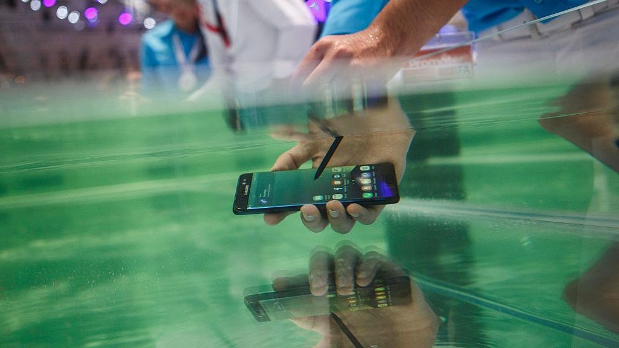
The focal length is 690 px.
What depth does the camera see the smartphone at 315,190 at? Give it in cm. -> From where the picture was taken, the smartphone at 315,190 is about 61.9 centimetres away.
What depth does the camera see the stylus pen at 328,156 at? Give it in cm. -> From where the picture was taken, the stylus pen at 328,156 is about 64.5 centimetres away.
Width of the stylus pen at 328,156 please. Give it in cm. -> Edge to edge, the stylus pen at 328,156 spans 0.7 centimetres.
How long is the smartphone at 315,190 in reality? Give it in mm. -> A ruler laid along the smartphone at 315,190 would read about 146 millimetres.
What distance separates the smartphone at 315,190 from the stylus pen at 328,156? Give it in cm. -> Going straight from the smartphone at 315,190 to the stylus pen at 328,156 covers 4.2 centimetres.
